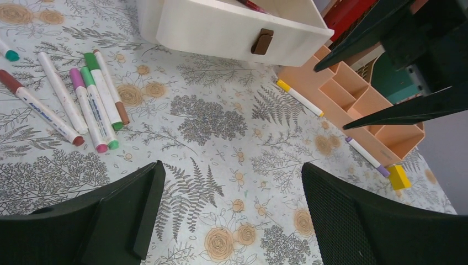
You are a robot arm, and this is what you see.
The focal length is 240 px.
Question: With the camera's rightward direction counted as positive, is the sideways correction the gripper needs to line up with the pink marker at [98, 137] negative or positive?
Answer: Negative.

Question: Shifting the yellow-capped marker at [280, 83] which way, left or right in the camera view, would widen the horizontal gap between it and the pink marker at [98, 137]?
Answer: Right.

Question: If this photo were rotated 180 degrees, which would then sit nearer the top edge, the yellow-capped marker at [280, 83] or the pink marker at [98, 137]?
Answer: The pink marker.

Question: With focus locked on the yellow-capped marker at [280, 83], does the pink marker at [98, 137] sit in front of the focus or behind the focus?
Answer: In front of the focus.

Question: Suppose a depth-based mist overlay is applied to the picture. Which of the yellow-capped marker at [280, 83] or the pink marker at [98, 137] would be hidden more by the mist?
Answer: The yellow-capped marker.

